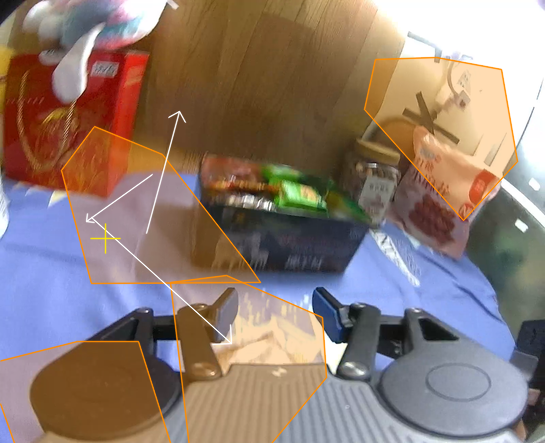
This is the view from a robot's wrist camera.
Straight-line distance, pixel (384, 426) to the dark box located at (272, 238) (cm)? 22.4 cm
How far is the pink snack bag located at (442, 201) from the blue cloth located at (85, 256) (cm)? 59.5 cm
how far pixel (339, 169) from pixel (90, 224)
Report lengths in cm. 45.0 cm
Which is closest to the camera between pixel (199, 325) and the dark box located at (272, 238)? pixel (199, 325)
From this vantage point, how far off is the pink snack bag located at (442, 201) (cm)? 44.3 cm
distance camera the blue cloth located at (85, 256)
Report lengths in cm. 20.1 cm
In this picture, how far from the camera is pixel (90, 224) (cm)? 23.3 cm
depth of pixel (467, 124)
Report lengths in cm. 49.0 cm
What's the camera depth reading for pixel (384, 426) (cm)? 3.7 cm
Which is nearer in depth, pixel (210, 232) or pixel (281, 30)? pixel (210, 232)
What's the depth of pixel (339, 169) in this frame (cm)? 49.9 cm
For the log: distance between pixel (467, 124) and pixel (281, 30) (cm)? 53.7 cm
